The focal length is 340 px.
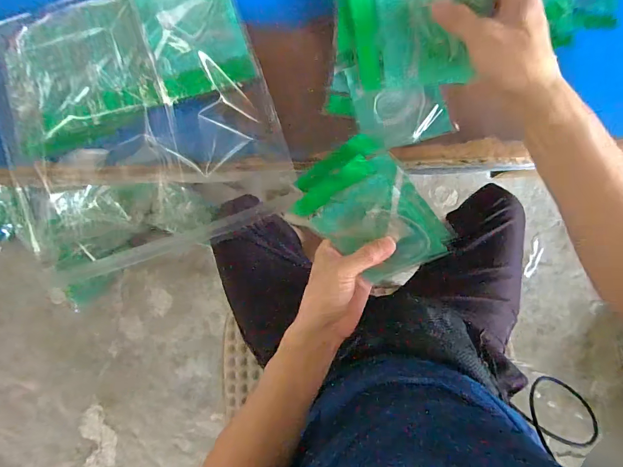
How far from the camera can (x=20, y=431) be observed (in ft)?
4.36

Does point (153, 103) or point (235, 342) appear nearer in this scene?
point (153, 103)

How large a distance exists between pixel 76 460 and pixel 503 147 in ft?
5.20

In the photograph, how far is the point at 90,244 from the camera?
1.08 meters

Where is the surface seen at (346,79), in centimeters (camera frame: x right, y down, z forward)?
(4.1, -17.9, 38.3)

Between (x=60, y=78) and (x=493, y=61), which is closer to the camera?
(x=493, y=61)

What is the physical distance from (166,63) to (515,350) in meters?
1.16

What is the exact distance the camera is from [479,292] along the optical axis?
57.6 centimetres

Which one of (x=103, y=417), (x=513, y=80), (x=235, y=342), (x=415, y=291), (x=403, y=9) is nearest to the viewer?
(x=513, y=80)

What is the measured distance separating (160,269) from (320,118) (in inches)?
46.07

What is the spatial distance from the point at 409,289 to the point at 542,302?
0.71 metres

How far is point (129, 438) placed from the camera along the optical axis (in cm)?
129.6

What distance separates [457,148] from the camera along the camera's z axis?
375 millimetres

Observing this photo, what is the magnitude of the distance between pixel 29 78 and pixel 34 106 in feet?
0.10

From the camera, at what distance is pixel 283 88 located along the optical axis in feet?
1.30

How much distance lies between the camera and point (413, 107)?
0.37m

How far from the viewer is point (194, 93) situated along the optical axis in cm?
38.6

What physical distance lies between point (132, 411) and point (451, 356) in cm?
129.5

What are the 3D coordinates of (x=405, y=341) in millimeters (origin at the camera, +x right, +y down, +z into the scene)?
(140, 157, 489)

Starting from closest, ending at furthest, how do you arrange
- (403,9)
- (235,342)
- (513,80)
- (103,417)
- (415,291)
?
(513,80) < (403,9) < (415,291) < (235,342) < (103,417)

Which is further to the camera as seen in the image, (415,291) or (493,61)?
(415,291)

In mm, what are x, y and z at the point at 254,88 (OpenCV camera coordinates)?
(-64, -169, 395)

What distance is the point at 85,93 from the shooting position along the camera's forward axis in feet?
1.31
